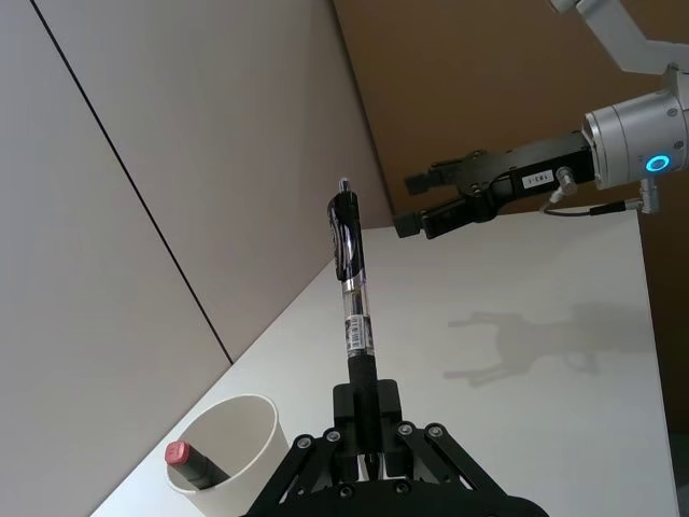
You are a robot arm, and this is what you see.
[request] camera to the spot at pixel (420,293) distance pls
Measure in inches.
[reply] ~24.9 inches
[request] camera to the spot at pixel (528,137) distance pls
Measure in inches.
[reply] ~30.0 inches
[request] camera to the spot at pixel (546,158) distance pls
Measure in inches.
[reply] ~12.5 inches
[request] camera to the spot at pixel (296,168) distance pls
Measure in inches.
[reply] ~29.3 inches
